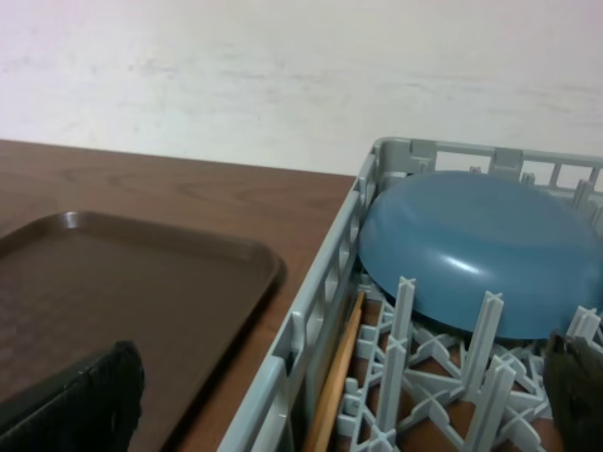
Prompt: The spot at (504, 334) or the spot at (145, 148): which one is nearer the camera? Answer in JSON.
Response: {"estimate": "spot at (504, 334)"}

Prompt: Tell me the distance from the camera to the spot at (426, 354). (in inches) Answer in JSON.
Response: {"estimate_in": 12.0}

Prompt: Determine whether the spot at (1, 134) or the spot at (332, 175) is closer to the camera. Answer in JSON.
Response: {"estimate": "spot at (332, 175)"}

Prompt: Roughly how far is the spot at (426, 354) from the spot at (411, 212) in the actual scene in inches? Answer in JSON.
Response: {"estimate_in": 4.3}

Prompt: please estimate depth for the spot at (491, 237)
(in inches) Answer in JSON.
Response: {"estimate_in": 11.2}

Prompt: What depth does the camera see the spot at (411, 212) at in inches? Answer in JSON.
Response: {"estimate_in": 12.5}

